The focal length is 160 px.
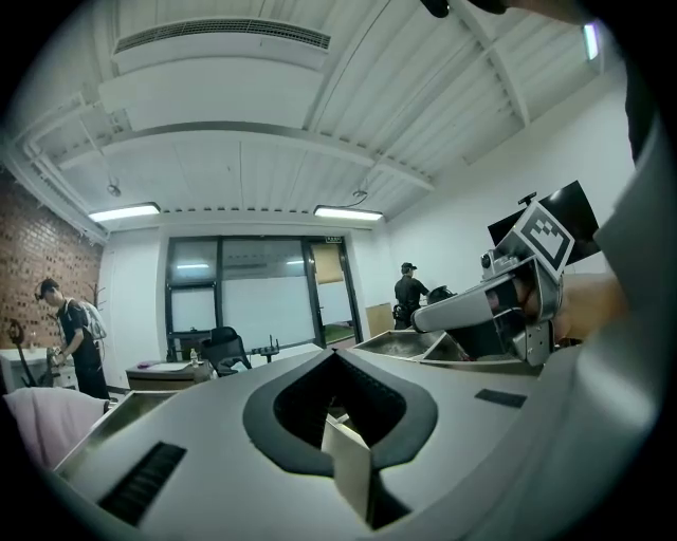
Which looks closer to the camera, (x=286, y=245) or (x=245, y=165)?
(x=245, y=165)

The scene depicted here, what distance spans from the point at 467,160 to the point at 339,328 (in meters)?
3.835

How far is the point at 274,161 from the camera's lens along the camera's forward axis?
1.658m

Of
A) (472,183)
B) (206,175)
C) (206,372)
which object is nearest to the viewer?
(206,372)

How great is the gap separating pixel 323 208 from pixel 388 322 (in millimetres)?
2713

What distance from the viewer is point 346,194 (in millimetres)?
2651

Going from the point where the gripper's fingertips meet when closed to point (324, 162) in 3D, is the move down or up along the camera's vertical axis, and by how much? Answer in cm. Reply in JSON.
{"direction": "up", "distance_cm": 147.4}

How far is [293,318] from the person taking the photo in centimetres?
280.1

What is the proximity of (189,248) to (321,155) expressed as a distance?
2.661m

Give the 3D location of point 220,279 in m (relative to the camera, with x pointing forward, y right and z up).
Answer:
(2.361, -2.005, -0.159)

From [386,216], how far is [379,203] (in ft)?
2.017

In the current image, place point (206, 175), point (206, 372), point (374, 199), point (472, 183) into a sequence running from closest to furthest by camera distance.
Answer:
1. point (206, 372)
2. point (206, 175)
3. point (472, 183)
4. point (374, 199)

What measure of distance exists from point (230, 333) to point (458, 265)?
135.59 inches

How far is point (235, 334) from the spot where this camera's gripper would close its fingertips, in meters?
2.052

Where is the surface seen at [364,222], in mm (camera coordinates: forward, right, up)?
(3664, 619, 1135)

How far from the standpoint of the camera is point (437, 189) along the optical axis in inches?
95.81

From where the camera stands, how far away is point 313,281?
10.207 feet

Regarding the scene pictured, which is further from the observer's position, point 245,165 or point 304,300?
point 304,300

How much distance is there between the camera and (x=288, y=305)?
2818 mm

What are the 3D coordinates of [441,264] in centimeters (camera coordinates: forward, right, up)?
(257.9, 185.8, 9.9)

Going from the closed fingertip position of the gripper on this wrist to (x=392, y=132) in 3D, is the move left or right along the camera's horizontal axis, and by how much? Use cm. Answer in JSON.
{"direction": "right", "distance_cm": 65.2}

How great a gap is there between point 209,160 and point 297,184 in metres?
1.222

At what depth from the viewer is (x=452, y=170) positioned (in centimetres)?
211.9

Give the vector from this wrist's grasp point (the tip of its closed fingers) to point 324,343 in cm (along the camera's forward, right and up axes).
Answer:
(276.4, -27.6, -135.8)

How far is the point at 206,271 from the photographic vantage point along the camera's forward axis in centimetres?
228.1

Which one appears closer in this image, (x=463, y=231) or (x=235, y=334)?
(x=235, y=334)

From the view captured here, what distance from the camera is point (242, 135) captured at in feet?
3.498
